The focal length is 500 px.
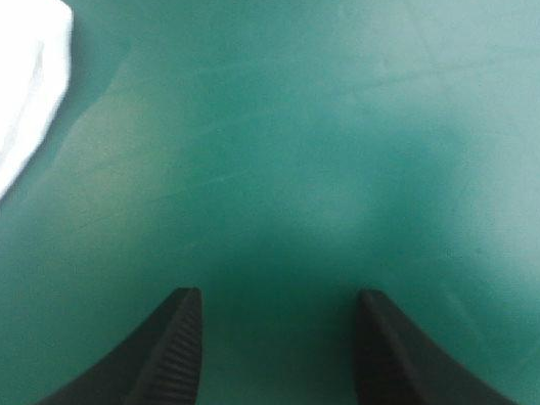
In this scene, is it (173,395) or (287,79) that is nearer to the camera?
(173,395)

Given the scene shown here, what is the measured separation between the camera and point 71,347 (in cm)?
13.8

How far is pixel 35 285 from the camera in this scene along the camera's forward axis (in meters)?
0.14

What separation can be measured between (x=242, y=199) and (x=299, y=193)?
0.01 m

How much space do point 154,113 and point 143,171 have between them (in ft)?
0.05

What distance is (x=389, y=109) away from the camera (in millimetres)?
112

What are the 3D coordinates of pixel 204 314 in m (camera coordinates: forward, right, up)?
(0.128, -0.017, -0.028)

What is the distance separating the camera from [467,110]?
0.11m

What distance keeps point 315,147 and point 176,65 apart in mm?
39

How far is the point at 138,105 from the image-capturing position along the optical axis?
124 millimetres

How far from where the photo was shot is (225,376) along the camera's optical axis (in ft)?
0.42

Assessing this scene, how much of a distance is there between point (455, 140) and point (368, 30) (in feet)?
0.10

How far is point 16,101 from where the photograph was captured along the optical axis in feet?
0.41

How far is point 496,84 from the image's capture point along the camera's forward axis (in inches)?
4.14

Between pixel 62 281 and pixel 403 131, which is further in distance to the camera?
pixel 62 281

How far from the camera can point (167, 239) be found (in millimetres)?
128

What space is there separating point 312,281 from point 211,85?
2.08 inches

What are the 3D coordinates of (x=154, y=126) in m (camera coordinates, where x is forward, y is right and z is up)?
(0.124, -0.028, 0.019)

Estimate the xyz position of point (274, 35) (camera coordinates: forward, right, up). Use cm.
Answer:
(11.6, 0.1, 3.9)

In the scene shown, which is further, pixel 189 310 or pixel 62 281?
pixel 62 281

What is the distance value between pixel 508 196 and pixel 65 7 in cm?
11.2
